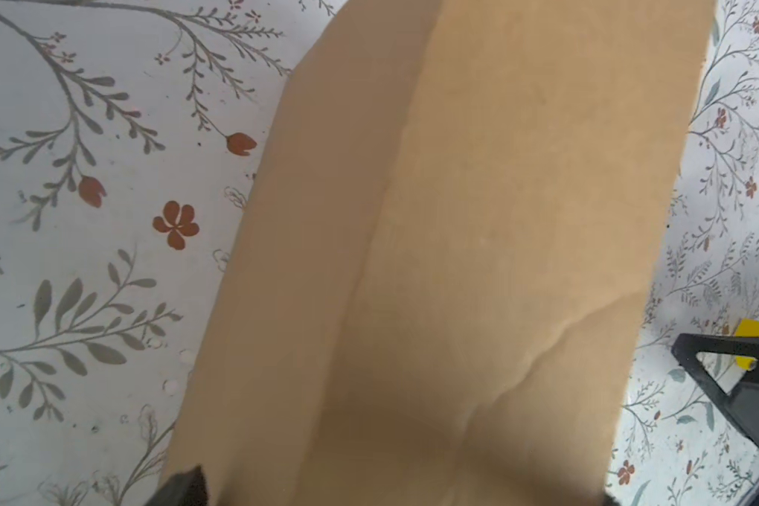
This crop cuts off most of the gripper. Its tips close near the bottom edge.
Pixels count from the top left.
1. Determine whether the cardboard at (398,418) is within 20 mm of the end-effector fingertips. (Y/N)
N
